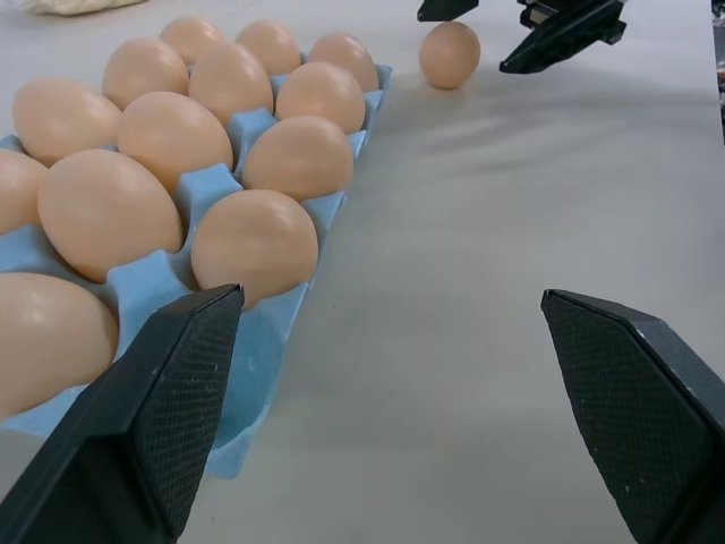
Checking: how far is pixel <8, 390> from my camera right now in inches? Round it. Number only.
=> 4
At which pixel can you see the carton, and how far away, in inches? It may not be in the frame, in which case answer 'missing'.
=> <266, 330>, 5 inches
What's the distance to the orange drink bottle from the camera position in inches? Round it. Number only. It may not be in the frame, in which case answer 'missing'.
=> missing
From this vantage point, how far off is pixel <83, 261> in inches? Round it. Number only.
=> 5
Give me the depth of the loose egg. (in inches) Round it. Number only. It may not be in the frame, in which case answer 'missing'.
=> 11
